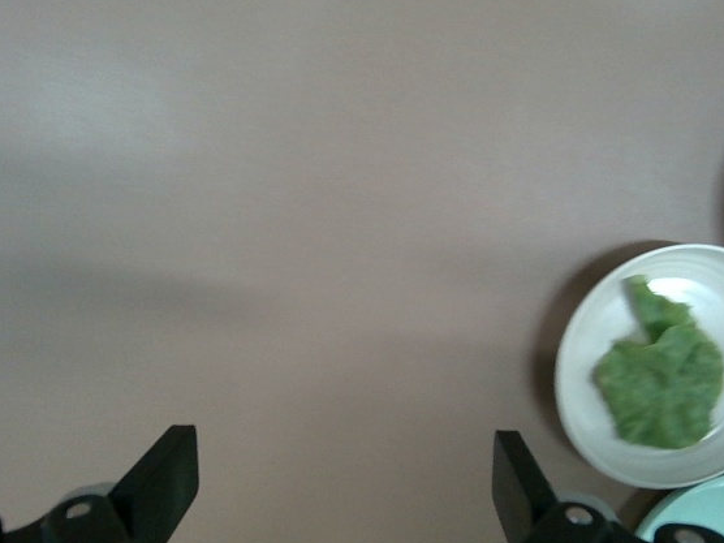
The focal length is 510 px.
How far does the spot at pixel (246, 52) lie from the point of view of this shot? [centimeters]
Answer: approximately 35.7cm
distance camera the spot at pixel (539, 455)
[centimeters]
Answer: approximately 41.5cm
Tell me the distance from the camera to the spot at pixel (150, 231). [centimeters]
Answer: approximately 37.5cm
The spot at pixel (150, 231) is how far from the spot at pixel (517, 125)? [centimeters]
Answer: approximately 28.3cm
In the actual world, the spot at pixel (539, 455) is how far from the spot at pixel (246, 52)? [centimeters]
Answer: approximately 38.8cm
